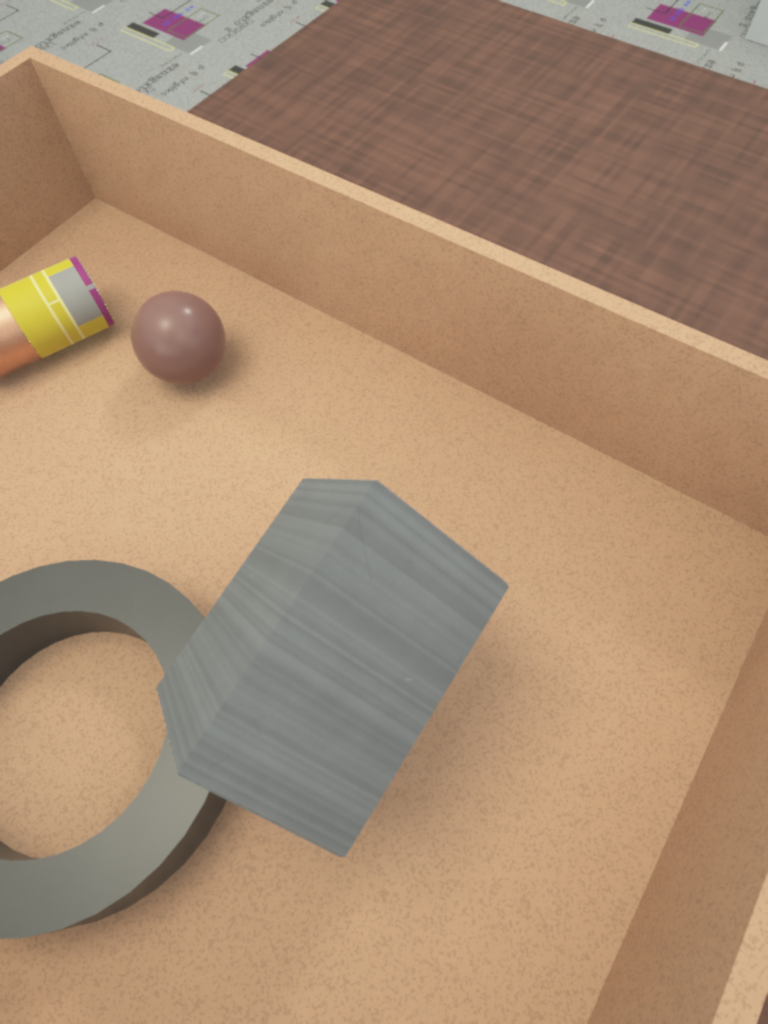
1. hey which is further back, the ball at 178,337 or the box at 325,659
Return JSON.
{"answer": "ball"}
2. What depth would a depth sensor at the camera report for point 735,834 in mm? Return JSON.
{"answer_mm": 167}
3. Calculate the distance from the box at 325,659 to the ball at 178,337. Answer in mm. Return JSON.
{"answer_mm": 170}
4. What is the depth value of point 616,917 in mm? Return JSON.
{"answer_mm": 200}
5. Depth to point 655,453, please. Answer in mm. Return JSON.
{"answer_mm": 259}
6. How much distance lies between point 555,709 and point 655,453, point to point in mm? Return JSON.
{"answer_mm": 108}
